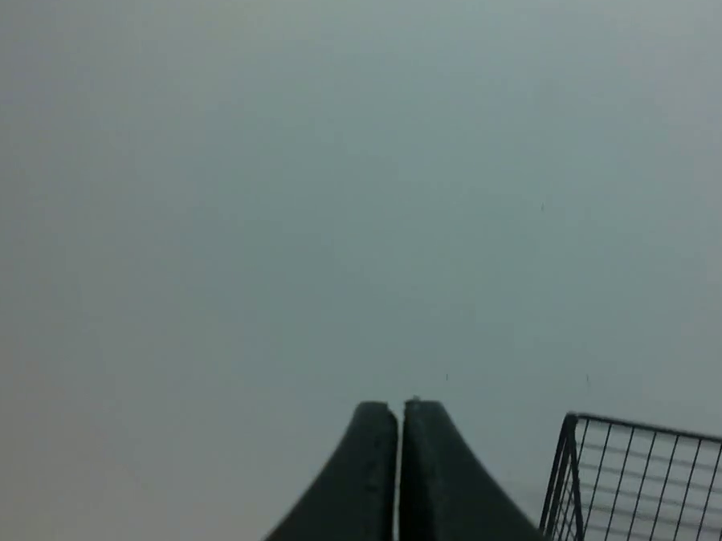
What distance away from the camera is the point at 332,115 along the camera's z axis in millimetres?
526

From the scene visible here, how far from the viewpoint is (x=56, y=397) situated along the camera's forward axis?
23.54 inches

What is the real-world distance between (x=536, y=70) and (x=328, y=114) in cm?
15.0

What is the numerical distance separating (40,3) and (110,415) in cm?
31.7

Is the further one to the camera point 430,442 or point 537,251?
point 537,251

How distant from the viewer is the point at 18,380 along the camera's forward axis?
1.961 feet

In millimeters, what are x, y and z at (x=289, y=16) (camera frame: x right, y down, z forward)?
(-50, -179, 516)

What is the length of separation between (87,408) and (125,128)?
229mm

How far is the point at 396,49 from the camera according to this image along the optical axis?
51.2cm

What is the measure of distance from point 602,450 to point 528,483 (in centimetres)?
6.4

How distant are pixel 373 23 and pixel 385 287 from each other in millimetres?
190

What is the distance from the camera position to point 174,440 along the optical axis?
1.955 ft

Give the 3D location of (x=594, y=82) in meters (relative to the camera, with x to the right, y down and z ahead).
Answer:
(0.163, -0.131, 0.502)

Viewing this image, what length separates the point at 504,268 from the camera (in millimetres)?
535

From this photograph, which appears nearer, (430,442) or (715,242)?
(430,442)

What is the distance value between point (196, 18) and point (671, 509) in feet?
1.69

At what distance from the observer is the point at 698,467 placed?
0.55 metres

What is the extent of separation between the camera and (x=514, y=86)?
1.667ft

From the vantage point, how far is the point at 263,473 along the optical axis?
59.5 centimetres

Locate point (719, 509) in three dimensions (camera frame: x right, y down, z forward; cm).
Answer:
(27.9, 18.6, 55.6)
